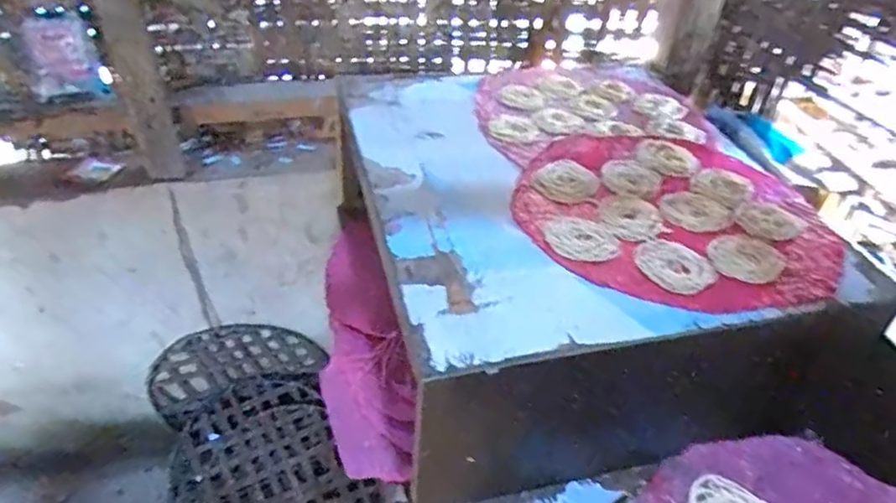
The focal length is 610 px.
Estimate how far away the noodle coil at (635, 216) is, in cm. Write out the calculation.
Endpoints: (599, 218), (662, 219)
Real span ≈ 7.3 cm
Apparent span = √((662 − 599)² + (219 − 218)²) = 63 px
Distance = focal length × real span / apparent span = 610 × 7.3 / 63 = 70.7 cm
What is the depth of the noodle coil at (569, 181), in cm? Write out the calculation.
Endpoints: (529, 181), (600, 181)
Real span ≈ 8.8 cm
Apparent span = 600 − 529 = 71 px
Distance = focal length × real span / apparent span = 610 × 8.8 / 71 = 75.6 cm
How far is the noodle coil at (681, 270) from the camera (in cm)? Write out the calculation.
Endpoints: (638, 246), (710, 285)
Real span ≈ 8.7 cm
Apparent span = √((710 − 638)² + (285 − 246)²) = 82 px
Distance = focal length × real span / apparent span = 610 × 8.7 / 82 = 64.7 cm
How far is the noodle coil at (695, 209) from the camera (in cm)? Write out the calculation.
Endpoints: (658, 201), (730, 225)
Real span ≈ 9.1 cm
Apparent span = √((730 − 658)² + (225 − 201)²) = 76 px
Distance = focal length × real span / apparent span = 610 × 9.1 / 76 = 73.0 cm
